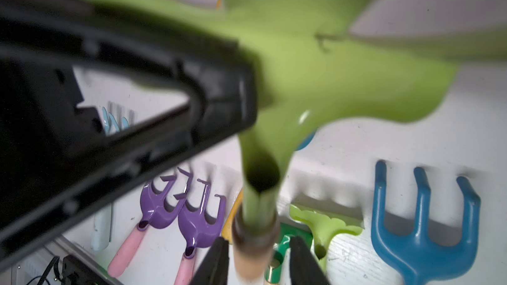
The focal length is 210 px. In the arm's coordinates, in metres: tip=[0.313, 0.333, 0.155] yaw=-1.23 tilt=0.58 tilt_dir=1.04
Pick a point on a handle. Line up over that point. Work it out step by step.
Handle: at (126, 252)
Going straight down, the gripper lands at: (307, 173)
Offset right in the image ≈ -0.267 m
Offset up in the image ≈ -0.138 m
Image right, in the arm's axes = (cos(yaw), sin(yaw)) = (cos(-1.23), sin(-1.23)) = (0.334, -0.942)
Image up, in the arm's axes = (-sin(yaw), cos(yaw)) = (0.942, 0.334)
Move = offset right × image right + offset up × image up = -0.267 × (0.334, -0.942) + (-0.138) × (0.942, 0.334) = (-0.219, 0.205) m
Target = tip + move = (0.313, 0.333) + (-0.219, 0.205) = (0.094, 0.538) m
Distance to move = √((-0.219)² + 0.205²) = 0.300 m
Lined up before the move (within 0.02 m)? 0.300 ≥ 0.02, so no
